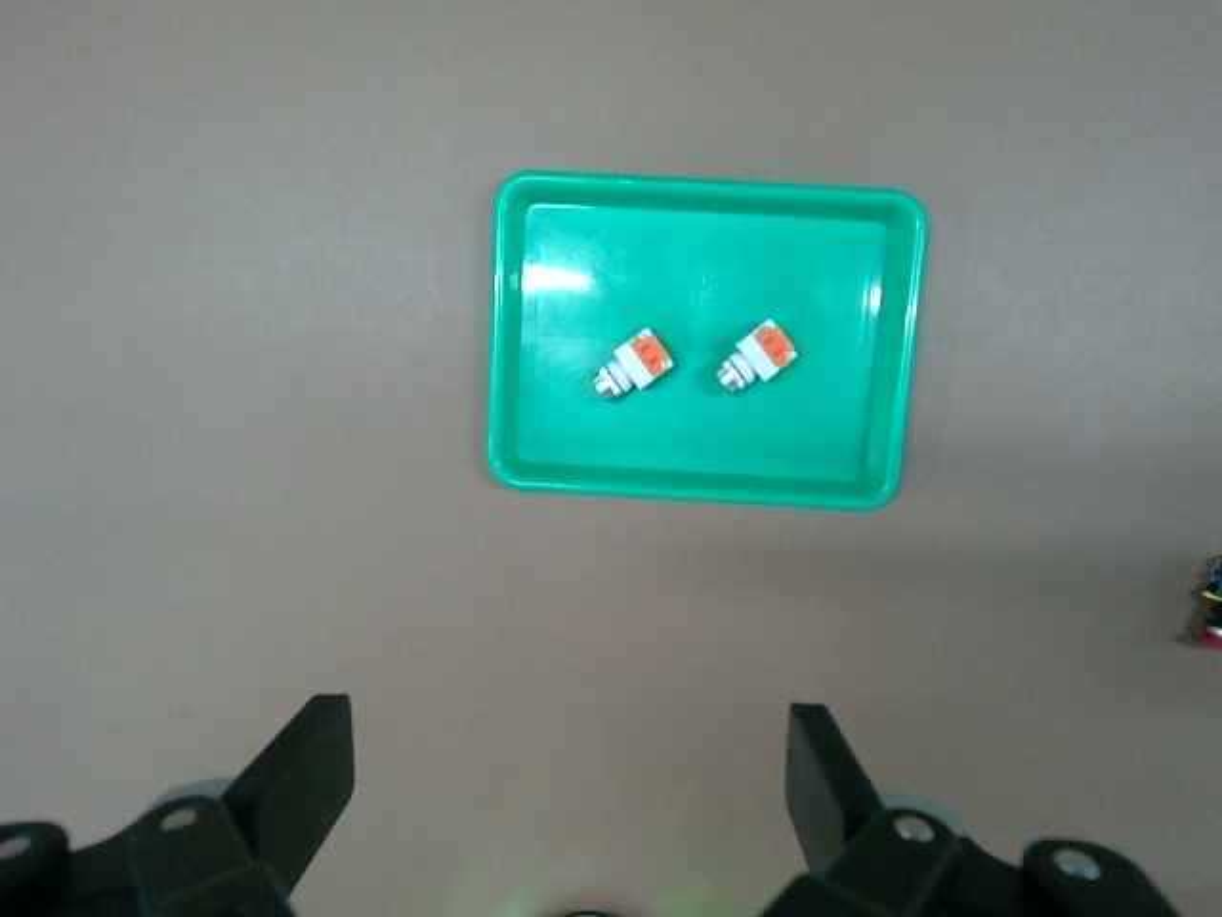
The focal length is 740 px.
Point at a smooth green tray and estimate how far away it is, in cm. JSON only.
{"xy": [600, 256], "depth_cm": 60.5}
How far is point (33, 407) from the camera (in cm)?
63.7
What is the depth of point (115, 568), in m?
0.659
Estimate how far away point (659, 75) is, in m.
0.580
